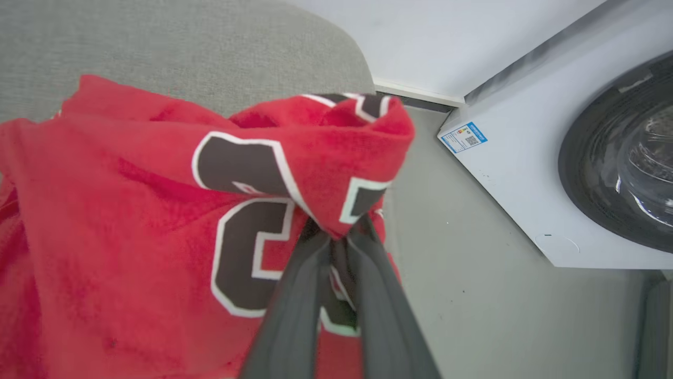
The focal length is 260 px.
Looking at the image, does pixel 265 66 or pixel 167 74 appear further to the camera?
pixel 265 66

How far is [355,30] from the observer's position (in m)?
0.496

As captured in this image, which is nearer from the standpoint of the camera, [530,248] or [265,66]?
[265,66]

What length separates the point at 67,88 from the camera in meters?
0.157

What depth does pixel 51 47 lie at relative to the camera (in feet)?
0.525

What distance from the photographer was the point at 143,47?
0.187 m

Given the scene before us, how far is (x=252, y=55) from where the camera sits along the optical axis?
227 millimetres

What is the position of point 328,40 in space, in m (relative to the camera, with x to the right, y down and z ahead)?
(-0.007, -0.159, 0.280)

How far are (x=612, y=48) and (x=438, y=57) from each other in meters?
0.296

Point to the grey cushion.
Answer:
(184, 42)

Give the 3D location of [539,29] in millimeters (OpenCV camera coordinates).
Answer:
(425, -321, 509)

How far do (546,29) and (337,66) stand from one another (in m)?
0.535

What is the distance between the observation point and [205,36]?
8.42 inches

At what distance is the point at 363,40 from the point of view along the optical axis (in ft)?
1.702

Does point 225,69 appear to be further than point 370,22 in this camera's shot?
No

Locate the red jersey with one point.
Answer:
(131, 221)

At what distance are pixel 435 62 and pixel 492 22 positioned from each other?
12.9 centimetres

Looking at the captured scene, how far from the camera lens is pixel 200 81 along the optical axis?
0.648 ft

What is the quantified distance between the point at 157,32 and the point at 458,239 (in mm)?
753
